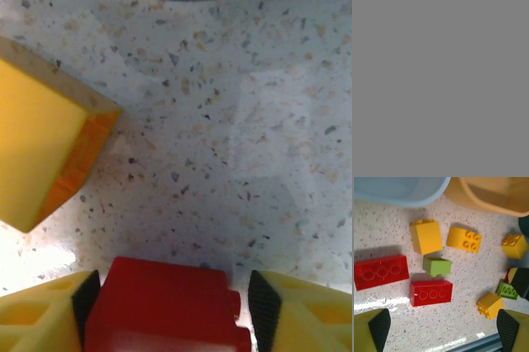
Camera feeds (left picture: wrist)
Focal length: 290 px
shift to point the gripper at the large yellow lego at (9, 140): 3.4cm to the left; 5.4cm up.
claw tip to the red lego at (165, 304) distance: 1.7cm.
